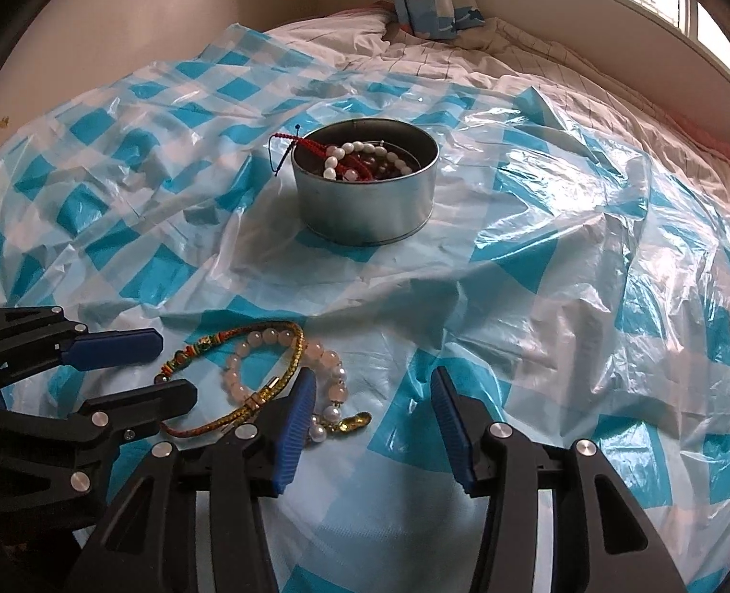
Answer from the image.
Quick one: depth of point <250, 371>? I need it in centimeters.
12.8 centimeters

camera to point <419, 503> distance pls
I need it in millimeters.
86 millimeters

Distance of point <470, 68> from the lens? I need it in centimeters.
50.3 centimeters

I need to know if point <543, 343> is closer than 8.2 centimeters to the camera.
no

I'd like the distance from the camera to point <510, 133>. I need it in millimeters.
286 millimeters

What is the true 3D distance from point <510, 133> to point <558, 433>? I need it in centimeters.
32.8 centimeters

